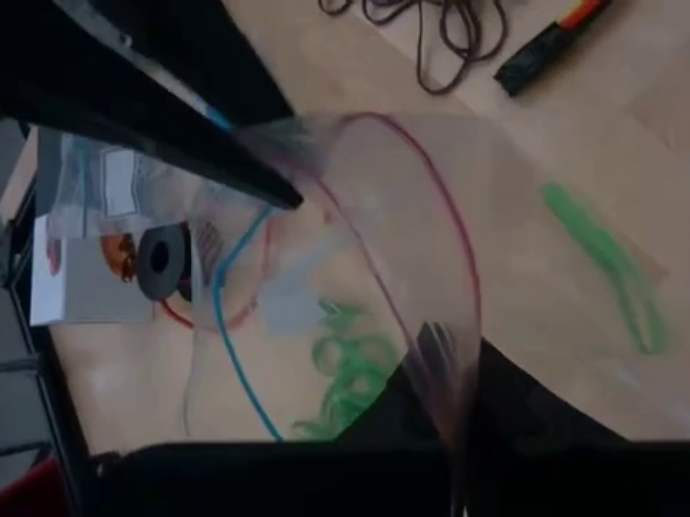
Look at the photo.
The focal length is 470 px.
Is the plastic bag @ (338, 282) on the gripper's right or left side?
Left
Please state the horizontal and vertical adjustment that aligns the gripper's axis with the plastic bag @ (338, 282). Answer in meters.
0.059m left, 0.060m down
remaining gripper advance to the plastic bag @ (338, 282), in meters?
0.183m
